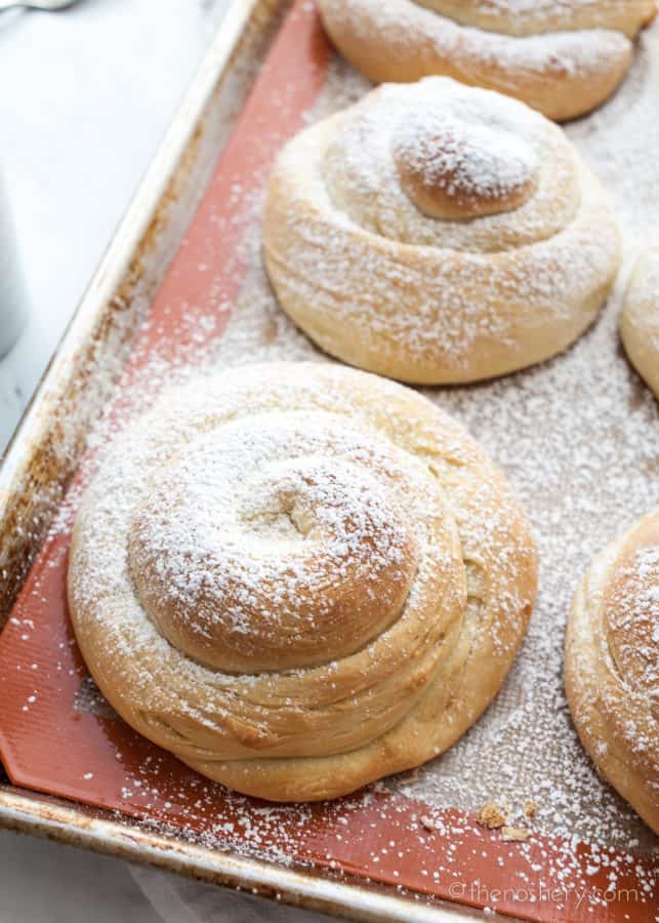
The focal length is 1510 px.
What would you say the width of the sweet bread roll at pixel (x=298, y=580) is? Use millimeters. My estimate is 115 millimeters.
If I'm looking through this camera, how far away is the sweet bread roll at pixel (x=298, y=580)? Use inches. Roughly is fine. The sweet bread roll at pixel (x=298, y=580) sits about 14 inches away.
